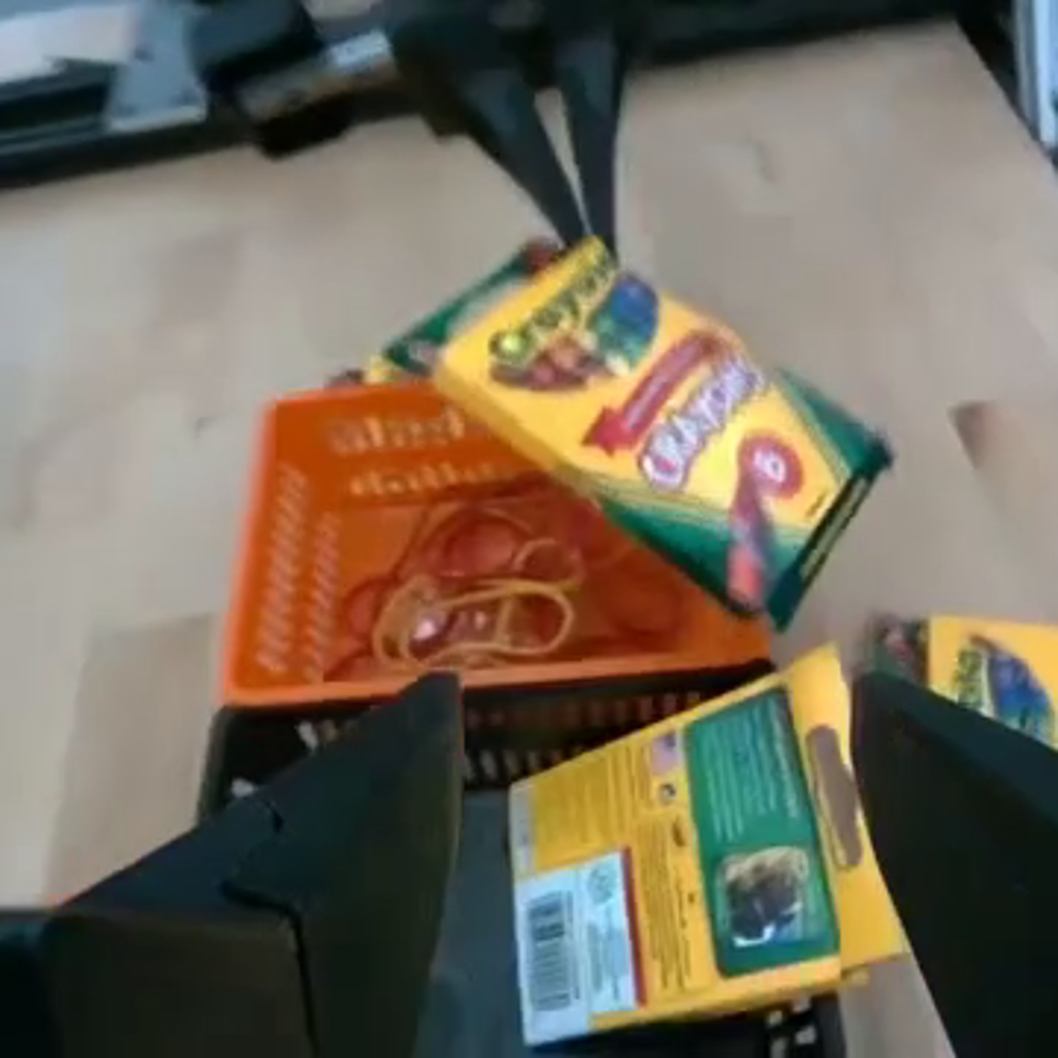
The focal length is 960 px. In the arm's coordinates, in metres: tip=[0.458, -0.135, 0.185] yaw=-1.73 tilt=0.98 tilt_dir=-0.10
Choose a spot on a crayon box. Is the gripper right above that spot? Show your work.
Crayon box: pixel (692, 853)
Where the gripper would land: (666, 973)
Gap right in the image ≈ 0.008 m
Gap up in the image ≈ 0.027 m
Image right, in the arm's axes = (cos(yaw), sin(yaw)) = (cos(-1.73), sin(-1.73)) = (-0.159, -0.987)
Image up, in the arm's axes = (-sin(yaw), cos(yaw)) = (0.987, -0.159)
Move = gap right · image right + gap up · image up = 0.008 · (-0.159, -0.987) + 0.027 · (0.987, -0.159) = (0.025, -0.012) m
New position = tip + move = (0.458, -0.135) + (0.025, -0.012) = (0.483, -0.147) m
Distance to move = √(0.025² + (-0.012)²) = 0.028 m
Lined up (within 0.02 m)? 0.028 ≥ 0.02, so no
